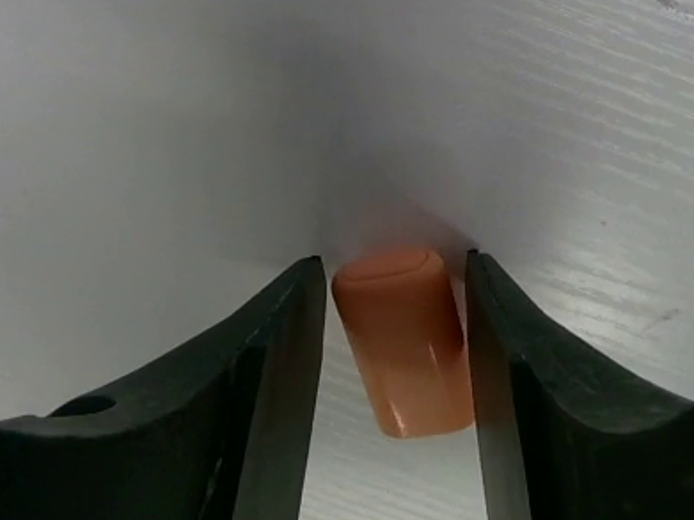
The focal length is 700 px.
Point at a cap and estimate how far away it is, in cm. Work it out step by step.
Location: (400, 343)
Edges: (380, 252), (441, 434)
Apparent size = sqrt((441 - 380)**2 + (434 - 252)**2) = 192 px
Real size ~ 4.1 cm
Depth = focal length * real size / apparent size = 700 * 4.1 / 192 = 14.9 cm
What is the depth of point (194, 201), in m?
0.149
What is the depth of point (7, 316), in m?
0.163
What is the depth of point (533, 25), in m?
0.131
